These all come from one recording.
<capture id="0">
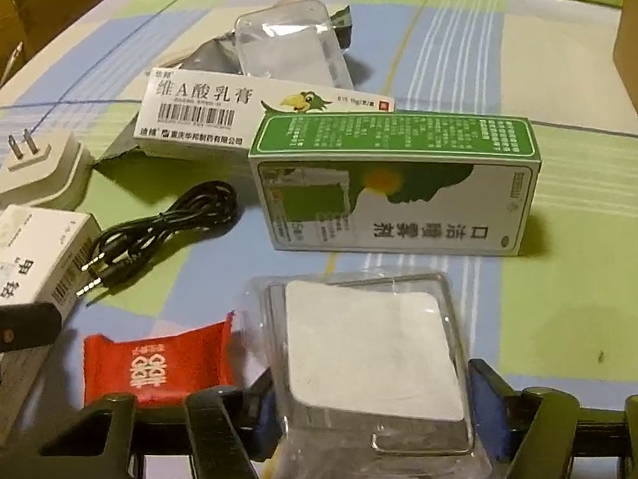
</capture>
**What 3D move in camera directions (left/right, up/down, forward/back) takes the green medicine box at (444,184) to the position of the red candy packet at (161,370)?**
left: 10.1 centimeters, down: 6.7 centimeters, back: 3.0 centimeters

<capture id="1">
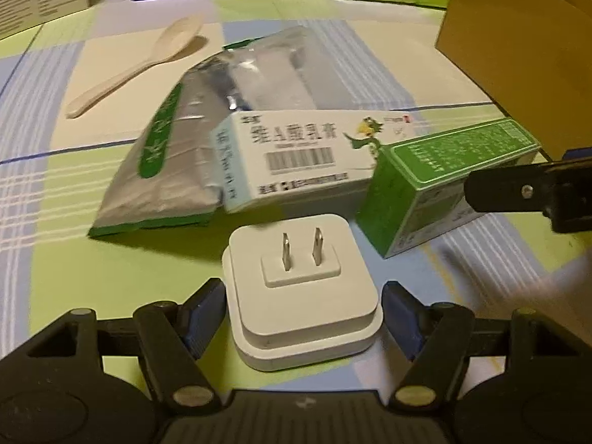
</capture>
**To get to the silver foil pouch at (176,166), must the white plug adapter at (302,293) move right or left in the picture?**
left

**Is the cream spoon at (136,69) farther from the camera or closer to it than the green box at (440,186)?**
farther

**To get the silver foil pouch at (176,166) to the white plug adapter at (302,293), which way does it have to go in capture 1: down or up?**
down

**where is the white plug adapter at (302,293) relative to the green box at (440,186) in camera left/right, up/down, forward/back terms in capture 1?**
left: 6.2 centimeters, down: 4.0 centimeters, back: 2.9 centimeters

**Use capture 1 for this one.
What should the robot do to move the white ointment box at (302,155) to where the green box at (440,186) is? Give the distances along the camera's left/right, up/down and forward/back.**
right: 6.2 centimeters, down: 1.4 centimeters, back: 0.0 centimeters

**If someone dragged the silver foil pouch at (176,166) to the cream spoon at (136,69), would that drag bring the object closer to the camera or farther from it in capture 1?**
farther

